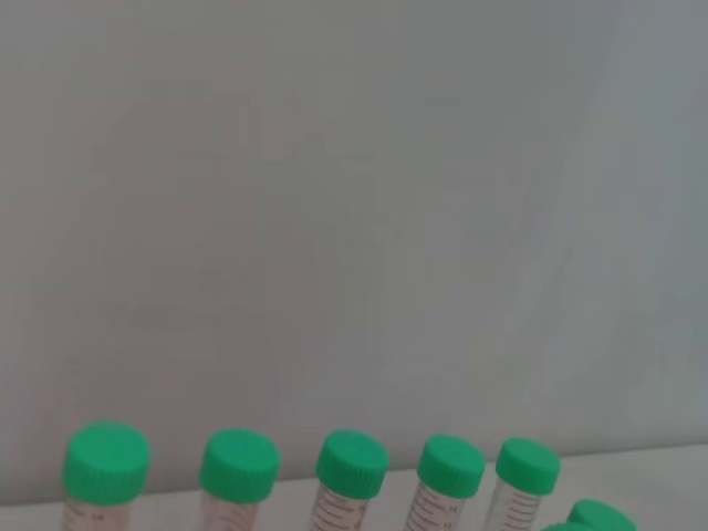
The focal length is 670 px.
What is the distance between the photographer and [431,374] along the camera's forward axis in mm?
433

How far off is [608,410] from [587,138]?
228mm

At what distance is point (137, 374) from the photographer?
0.34 metres

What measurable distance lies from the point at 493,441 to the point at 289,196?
0.25 m

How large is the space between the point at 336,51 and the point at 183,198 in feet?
0.34

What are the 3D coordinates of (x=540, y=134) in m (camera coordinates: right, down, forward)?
(0.116, -0.080, 0.406)

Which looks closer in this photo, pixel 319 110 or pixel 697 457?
pixel 319 110

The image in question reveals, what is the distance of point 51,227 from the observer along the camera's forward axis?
0.30 meters

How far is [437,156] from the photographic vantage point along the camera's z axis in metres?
0.38

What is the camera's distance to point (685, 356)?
1.795ft

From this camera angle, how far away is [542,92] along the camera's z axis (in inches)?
15.58

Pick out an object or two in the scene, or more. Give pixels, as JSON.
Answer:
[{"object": "back-row tube caps", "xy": [351, 461]}]

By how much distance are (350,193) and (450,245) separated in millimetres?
79

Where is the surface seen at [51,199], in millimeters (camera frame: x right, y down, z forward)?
(-128, -30, 295)

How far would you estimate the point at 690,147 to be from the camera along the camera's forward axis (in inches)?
18.15

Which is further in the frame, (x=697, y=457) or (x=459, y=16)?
(x=697, y=457)

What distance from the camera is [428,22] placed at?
0.35m
